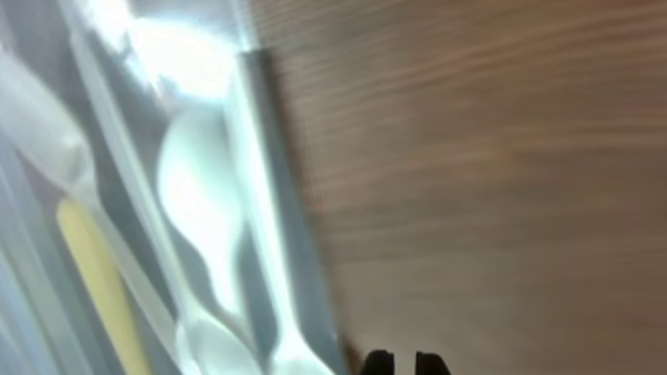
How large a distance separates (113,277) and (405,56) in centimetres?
16.6

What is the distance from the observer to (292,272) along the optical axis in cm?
19.9

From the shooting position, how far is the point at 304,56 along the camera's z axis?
168mm

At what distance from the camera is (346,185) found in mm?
178

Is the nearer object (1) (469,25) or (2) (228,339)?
(1) (469,25)

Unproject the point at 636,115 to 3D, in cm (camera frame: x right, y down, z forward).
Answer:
(7.9, -1.9, 12.9)

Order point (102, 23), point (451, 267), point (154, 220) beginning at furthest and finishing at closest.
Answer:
1. point (154, 220)
2. point (102, 23)
3. point (451, 267)

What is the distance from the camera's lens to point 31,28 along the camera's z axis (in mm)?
215

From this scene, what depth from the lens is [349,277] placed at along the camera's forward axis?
191 millimetres

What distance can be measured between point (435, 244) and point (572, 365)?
59 millimetres

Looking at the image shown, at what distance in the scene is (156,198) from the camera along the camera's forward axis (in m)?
0.214

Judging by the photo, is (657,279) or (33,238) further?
(33,238)

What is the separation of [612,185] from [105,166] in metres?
0.185

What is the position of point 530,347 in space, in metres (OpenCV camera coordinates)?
(0.064, 0.053, 0.167)

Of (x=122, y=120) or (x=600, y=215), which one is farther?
(x=122, y=120)

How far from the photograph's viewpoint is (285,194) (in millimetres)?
188

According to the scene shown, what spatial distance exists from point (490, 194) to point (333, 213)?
5.6 cm

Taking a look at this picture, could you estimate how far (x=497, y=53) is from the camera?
14.0 centimetres

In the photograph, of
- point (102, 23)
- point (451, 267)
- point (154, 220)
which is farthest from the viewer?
point (154, 220)

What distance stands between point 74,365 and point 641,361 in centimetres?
26.2

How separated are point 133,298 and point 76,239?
0.036 m

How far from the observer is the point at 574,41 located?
13.0 centimetres

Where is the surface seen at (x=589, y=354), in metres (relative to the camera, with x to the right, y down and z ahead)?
(0.080, 0.053, 0.158)
